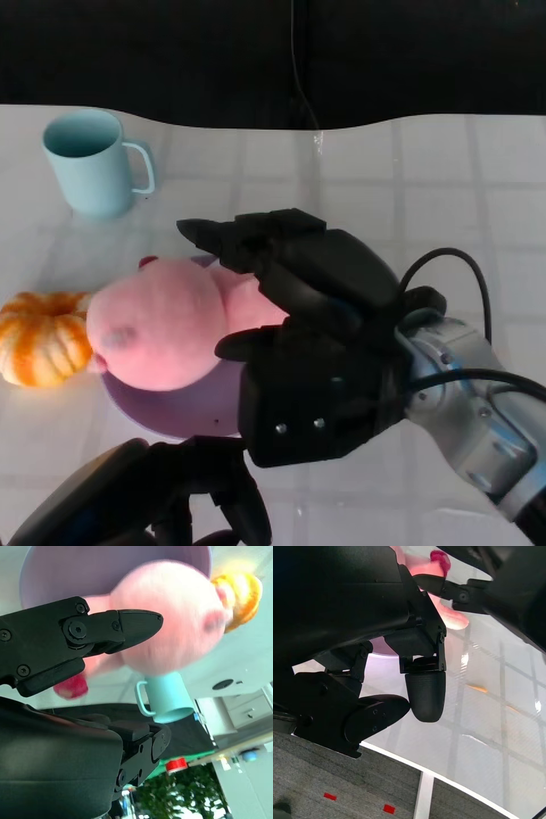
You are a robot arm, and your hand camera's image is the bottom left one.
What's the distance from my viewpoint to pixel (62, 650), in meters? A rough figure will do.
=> 0.08 m
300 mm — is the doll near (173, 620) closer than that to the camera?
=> yes
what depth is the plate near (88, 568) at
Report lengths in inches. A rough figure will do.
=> 9 in
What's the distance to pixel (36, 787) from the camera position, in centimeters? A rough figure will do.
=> 6 cm
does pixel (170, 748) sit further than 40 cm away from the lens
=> yes
